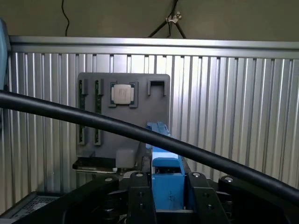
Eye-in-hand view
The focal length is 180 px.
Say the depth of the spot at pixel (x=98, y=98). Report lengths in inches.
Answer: 16 inches
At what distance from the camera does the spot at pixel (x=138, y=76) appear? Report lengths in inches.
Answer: 16 inches
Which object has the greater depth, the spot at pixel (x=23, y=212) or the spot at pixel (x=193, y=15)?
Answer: the spot at pixel (x=193, y=15)
